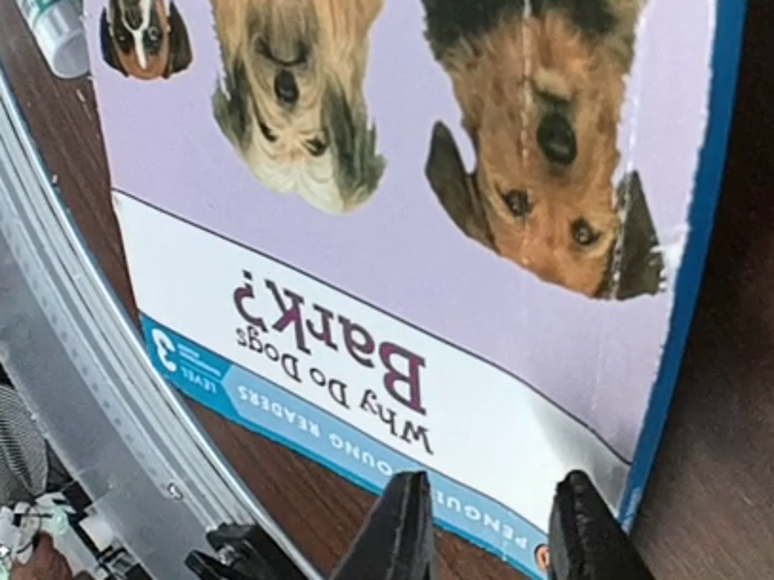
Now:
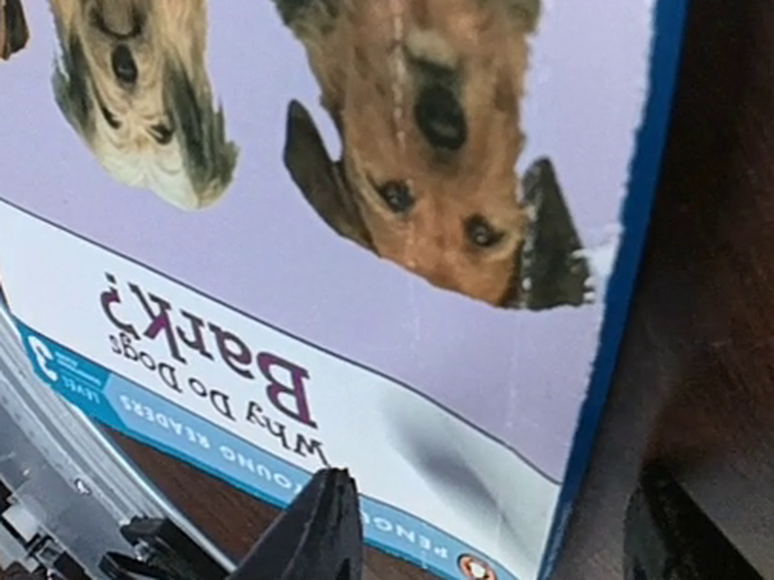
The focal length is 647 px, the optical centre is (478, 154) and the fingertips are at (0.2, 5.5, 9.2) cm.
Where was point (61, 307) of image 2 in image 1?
[191, 302]
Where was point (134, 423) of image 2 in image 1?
[248, 412]
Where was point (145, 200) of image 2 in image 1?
[292, 205]
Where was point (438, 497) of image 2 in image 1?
[525, 484]
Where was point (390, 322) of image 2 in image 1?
[502, 313]
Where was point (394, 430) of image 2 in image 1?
[495, 415]
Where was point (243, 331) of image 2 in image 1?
[370, 323]
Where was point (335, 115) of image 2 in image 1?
[473, 134]
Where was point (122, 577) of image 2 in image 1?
[207, 573]
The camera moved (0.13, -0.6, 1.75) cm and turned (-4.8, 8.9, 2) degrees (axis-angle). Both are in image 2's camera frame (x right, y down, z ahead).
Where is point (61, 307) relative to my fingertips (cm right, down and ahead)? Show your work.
In image 1: (191, 302)
Lens distortion: too large to triangulate
Estimated depth ≈ 13.2 cm
Right of the camera ≈ -10.2 cm
Down from the camera ≈ 3.7 cm
From the fingertips = (right, down, depth) − fingertips = (-10.2, 3.7, 13.2) − (0.2, 5.5, 9.2) = (-10.4, -1.8, 4.0) cm
Between the fingers? no
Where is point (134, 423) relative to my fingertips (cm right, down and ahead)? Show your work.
In image 1: (248, 412)
Lens distortion: too large to triangulate
Estimated depth ≈ 14.4 cm
Right of the camera ≈ -9.1 cm
Down from the camera ≈ 7.1 cm
From the fingertips = (right, down, depth) − fingertips = (-9.1, 7.1, 14.4) − (0.2, 5.5, 9.2) = (-9.3, 1.6, 5.2) cm
Between the fingers? no
